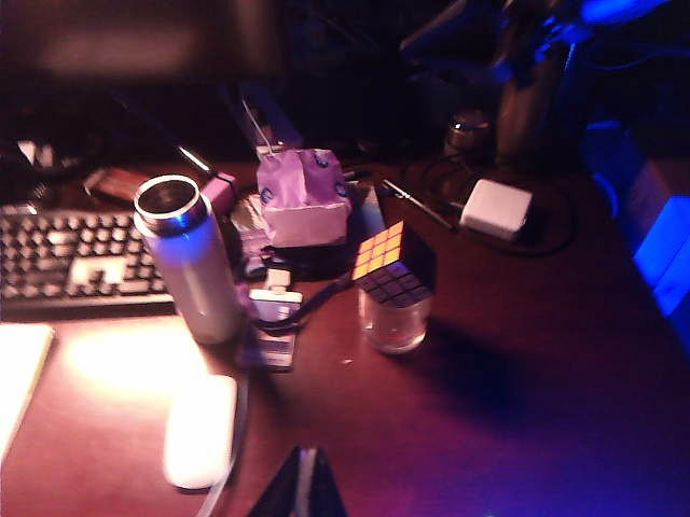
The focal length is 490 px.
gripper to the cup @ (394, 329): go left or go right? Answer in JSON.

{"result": "right"}

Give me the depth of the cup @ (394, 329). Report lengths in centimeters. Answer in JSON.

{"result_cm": 51.2}

